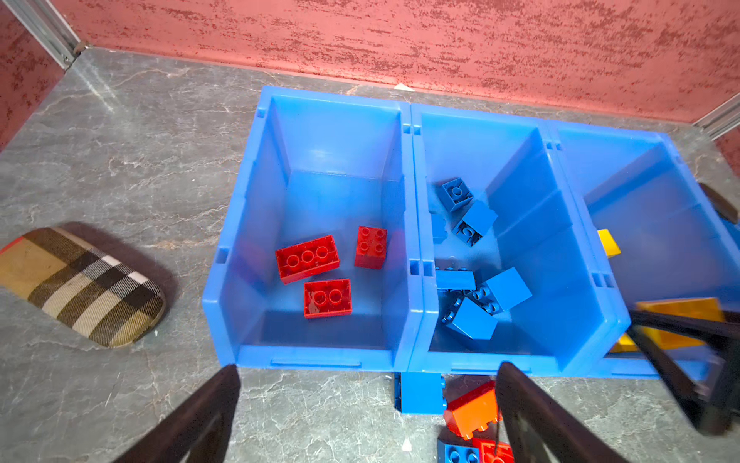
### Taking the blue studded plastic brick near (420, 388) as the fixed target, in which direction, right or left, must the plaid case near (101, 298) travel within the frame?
right

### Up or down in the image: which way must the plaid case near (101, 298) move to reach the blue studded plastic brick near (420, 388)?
down

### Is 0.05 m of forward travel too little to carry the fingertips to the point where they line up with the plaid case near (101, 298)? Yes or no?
Yes.

